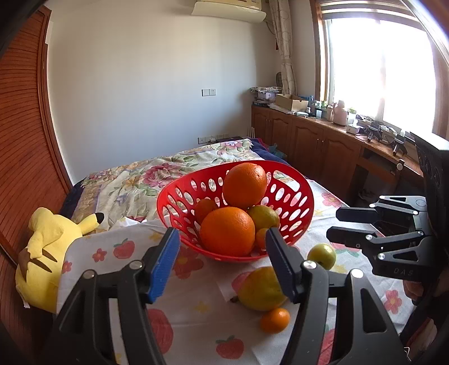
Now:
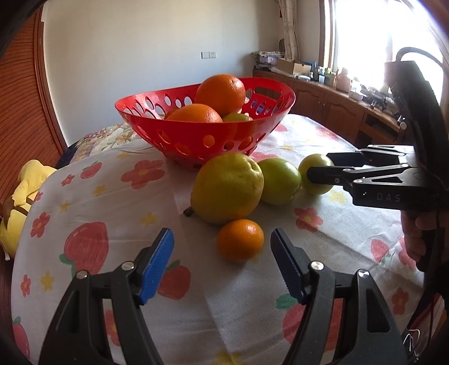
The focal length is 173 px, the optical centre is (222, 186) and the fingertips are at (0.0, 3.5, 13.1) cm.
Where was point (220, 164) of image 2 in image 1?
[264, 281]
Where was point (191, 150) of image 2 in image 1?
[231, 258]
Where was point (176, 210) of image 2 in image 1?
[223, 298]
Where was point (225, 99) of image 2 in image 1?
[251, 192]
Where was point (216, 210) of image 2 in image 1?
[261, 307]
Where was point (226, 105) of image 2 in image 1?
[251, 199]
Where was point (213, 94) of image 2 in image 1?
[240, 188]
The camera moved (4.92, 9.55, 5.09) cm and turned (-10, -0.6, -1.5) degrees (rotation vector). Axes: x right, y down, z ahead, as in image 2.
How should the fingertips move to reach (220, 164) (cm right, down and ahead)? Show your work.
In image 1: (264, 281)
Lens distortion: too large to triangulate
Depth by eye: about 13.4 cm
Right of the camera = (x - centre x) * depth / focal length = (220 - 222) * 13.4 / 173 = -0.2 cm
Down from the camera = (y - centre y) * depth / focal length = (164 - 186) * 13.4 / 173 = -1.7 cm
Offset = (right, down, depth) - fingertips = (-0.2, -1.7, 13.4) - (0.0, 3.5, 13.1) = (-0.2, -5.2, 0.3) cm
Between the fingers? no
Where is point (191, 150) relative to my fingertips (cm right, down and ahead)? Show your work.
In image 1: (231, 258)
Lens distortion: too large to triangulate
Depth by eye: about 16.4 cm
Right of the camera = (x - centre x) * depth / focal length = (191 - 222) * 16.4 / 173 = -2.9 cm
Down from the camera = (y - centre y) * depth / focal length = (150 - 186) * 16.4 / 173 = -3.4 cm
Offset = (right, down, depth) - fingertips = (-2.9, -3.4, 16.4) - (0.0, 3.5, 13.1) = (-2.9, -6.9, 3.3) cm
Between the fingers? no
